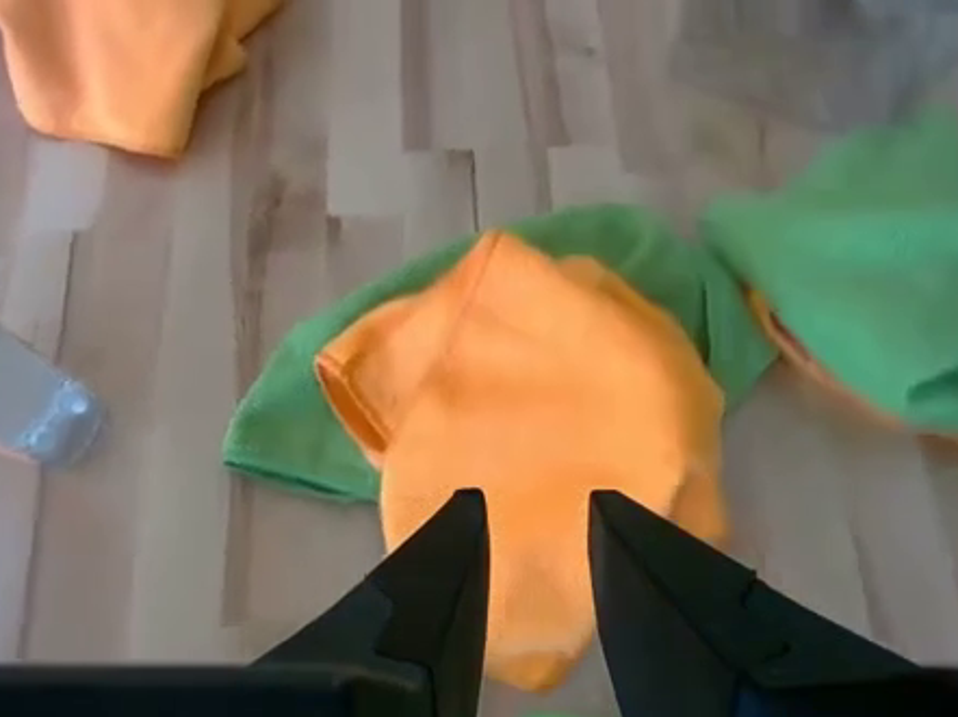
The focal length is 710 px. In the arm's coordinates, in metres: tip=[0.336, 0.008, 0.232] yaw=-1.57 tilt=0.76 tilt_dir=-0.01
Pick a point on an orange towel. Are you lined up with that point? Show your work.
Orange towel: pixel (525, 412)
Spot straight below the gripper: (496, 640)
Error right in the image ≈ 0.012 m
Error up in the image ≈ 0.090 m
Image right, in the arm's axes = (cos(yaw), sin(yaw)) = (cos(-1.57), sin(-1.57)) = (0.001, -1.000)
Image up, in the arm's axes = (-sin(yaw), cos(yaw)) = (1.000, 0.001)
Move = error right × image right + error up × image up = 0.012 × (0.001, -1.000) + 0.090 × (1.000, 0.001) = (0.090, -0.012) m
Goal = tip + move = (0.336, 0.008) + (0.090, -0.012) = (0.426, -0.004) m
Distance to move = √(0.090² + (-0.012)²) = 0.091 m
Lined up (within 0.02 m)? 0.091 ≥ 0.02, so no
